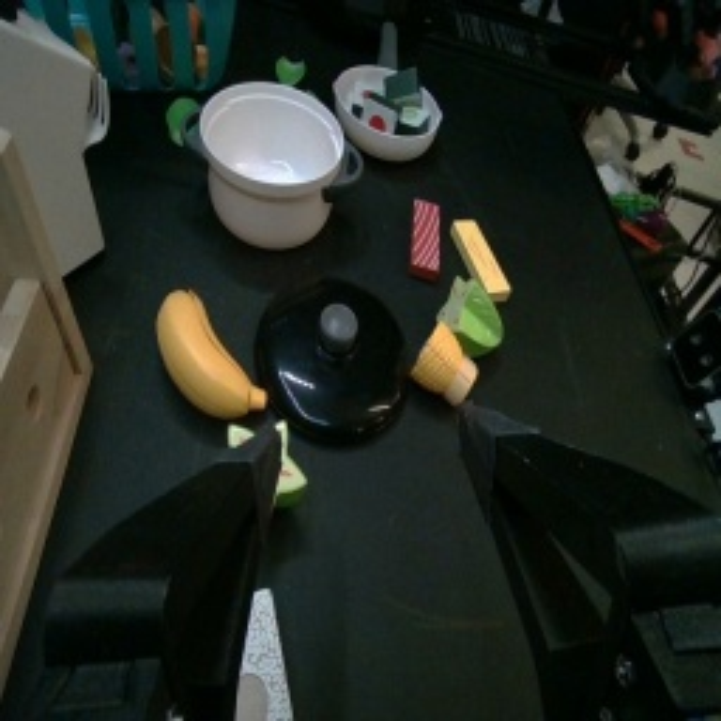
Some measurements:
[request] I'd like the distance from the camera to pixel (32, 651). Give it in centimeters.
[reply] 23
